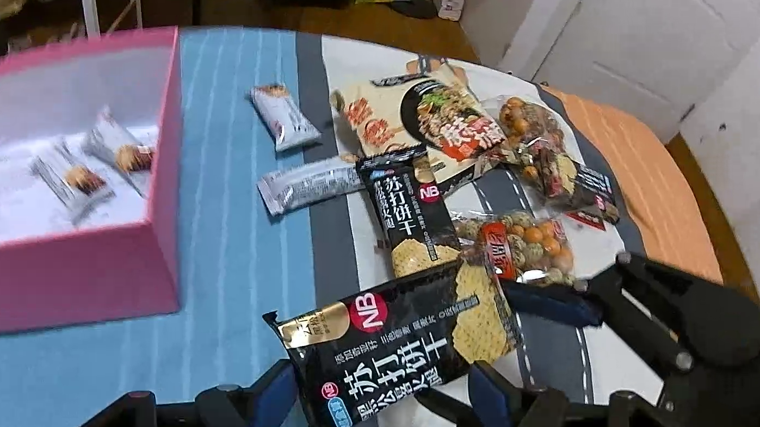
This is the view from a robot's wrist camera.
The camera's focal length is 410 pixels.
(1) In the wrist camera image, does the black cracker packet at (391, 351) need to be moved right or left to be at the pink box at (76, 265)?
A) right
B) left
Solution: B) left
(2) If you use the pink box at (76, 265) as a reference, is the white snack bar at (285, 117) on the left or the right in the photo?
A) left
B) right
Solution: B) right
(3) Imagine the robot picked up the black cracker packet at (391, 351) and placed it at the white snack bar at (285, 117). Would it have moved the object closer to the camera or farther from the camera?
A) farther
B) closer
Solution: A) farther
(4) In the photo, compared with the white snack bar at (285, 117), is the black cracker packet at (391, 351) down or up?
A) up
B) down
Solution: B) down
(5) Work out the camera-relative left/right, up/down and forward/back move that takes the black cracker packet at (391, 351) to the spot where the silver bar at (309, 187) is.
A) 6.1 cm left, 10.2 cm down, 14.3 cm forward
B) 6.1 cm right, 10.2 cm down, 14.3 cm forward
C) 6.1 cm right, 10.2 cm up, 14.3 cm forward
D) 6.1 cm left, 10.2 cm up, 14.3 cm forward
Solution: D) 6.1 cm left, 10.2 cm up, 14.3 cm forward
(6) In the frame, is the noodle packet at (424, 122) to the right or to the left of the white snack bar at (285, 117)?
A) left
B) right
Solution: B) right
(7) Which way, closer to the camera or farther from it, must the pink box at (76, 265) be carried to arrive at the white snack bar at (285, 117)?
A) closer
B) farther
Solution: B) farther
(8) Does sliding the black cracker packet at (391, 351) across to the noodle packet at (424, 122) bring it closer to the camera or take it farther from the camera?
A) closer
B) farther
Solution: B) farther
